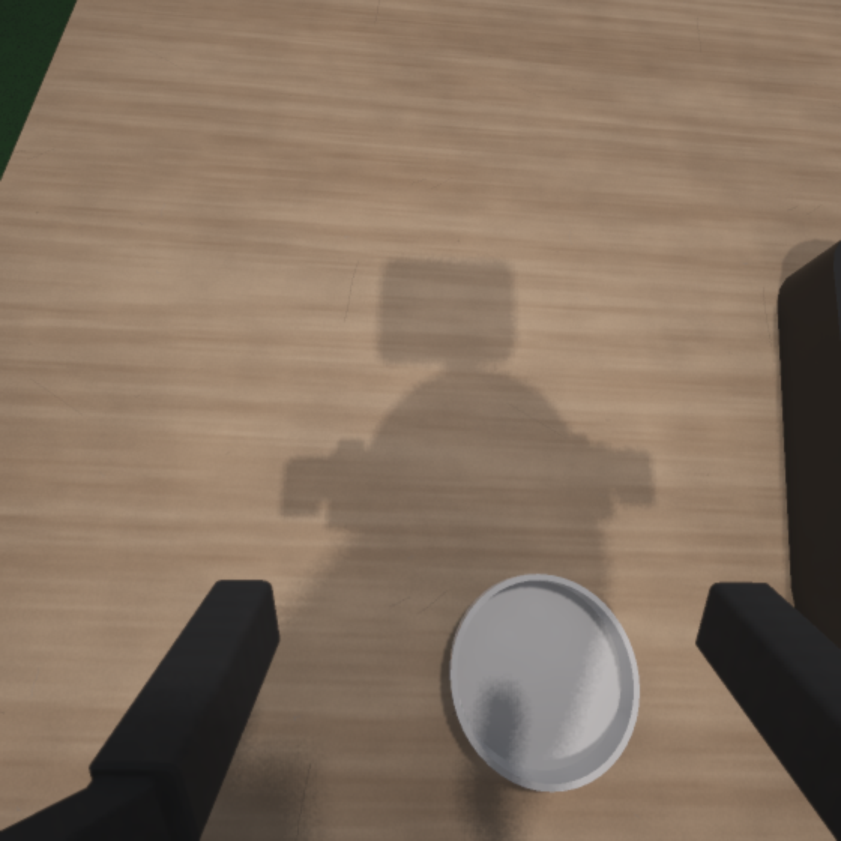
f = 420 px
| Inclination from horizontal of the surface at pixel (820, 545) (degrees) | 90 deg |
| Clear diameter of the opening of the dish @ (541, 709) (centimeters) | 5.7 cm |
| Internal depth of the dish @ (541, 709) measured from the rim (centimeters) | 0.7 cm |
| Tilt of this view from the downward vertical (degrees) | 18 deg |
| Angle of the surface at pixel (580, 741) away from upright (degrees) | 90 deg |
